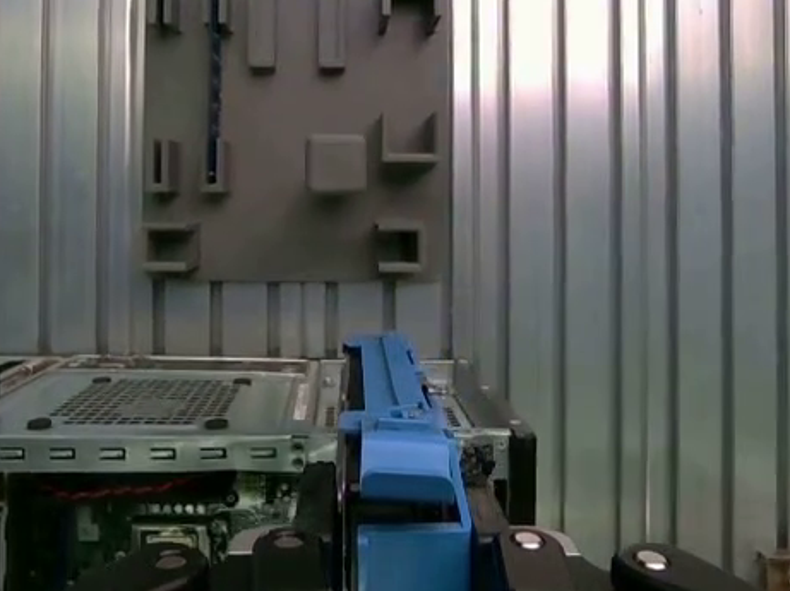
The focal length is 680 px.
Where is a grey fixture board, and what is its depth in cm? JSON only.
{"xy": [292, 117], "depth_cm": 45.9}
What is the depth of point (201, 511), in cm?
44.2
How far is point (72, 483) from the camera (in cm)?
30.6
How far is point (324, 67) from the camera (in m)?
0.45
